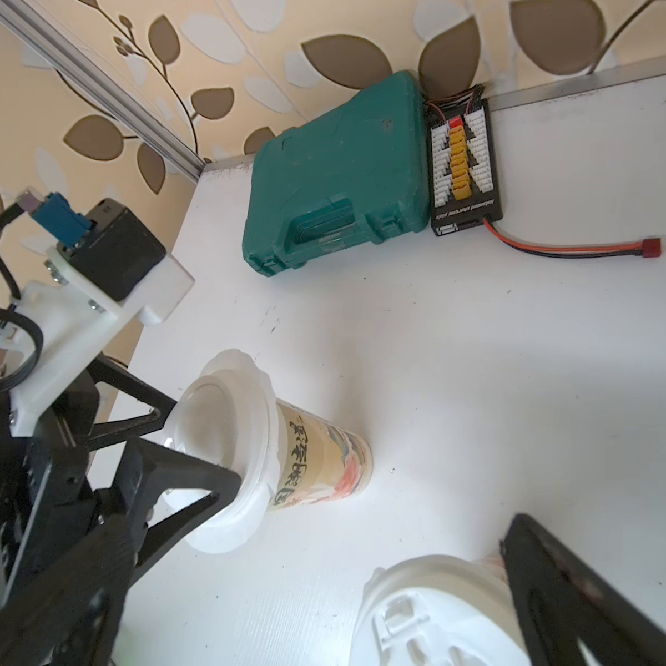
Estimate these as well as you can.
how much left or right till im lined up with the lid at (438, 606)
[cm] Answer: Right: 4.9cm.
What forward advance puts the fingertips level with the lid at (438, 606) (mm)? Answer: ~23mm.
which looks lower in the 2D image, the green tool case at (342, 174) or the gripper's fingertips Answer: The gripper's fingertips.
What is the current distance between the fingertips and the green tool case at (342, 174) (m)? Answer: ~0.413m.
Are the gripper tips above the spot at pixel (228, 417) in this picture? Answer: No.
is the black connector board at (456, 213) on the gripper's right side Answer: Yes.
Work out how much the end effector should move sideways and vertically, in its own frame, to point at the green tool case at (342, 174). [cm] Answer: Right: 3.2cm / up: 4.1cm.
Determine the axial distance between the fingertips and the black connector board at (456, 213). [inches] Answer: ~13.2in.
